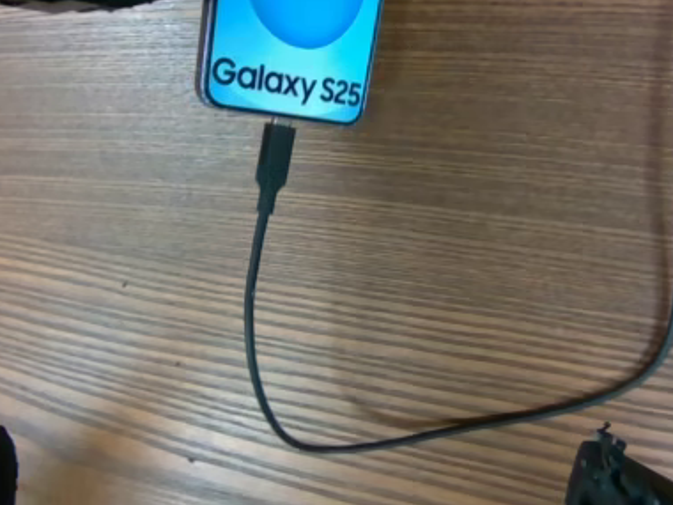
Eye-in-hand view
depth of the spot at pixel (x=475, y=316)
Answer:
10.4 in
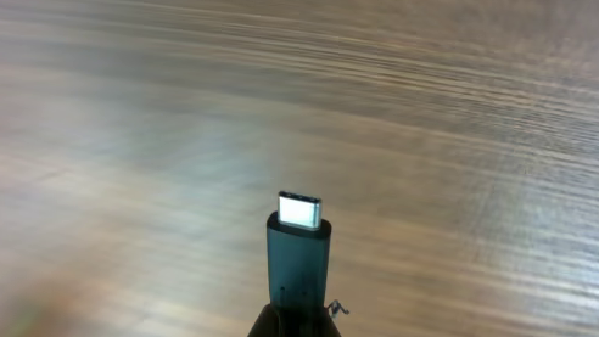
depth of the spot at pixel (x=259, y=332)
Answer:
2.9 in
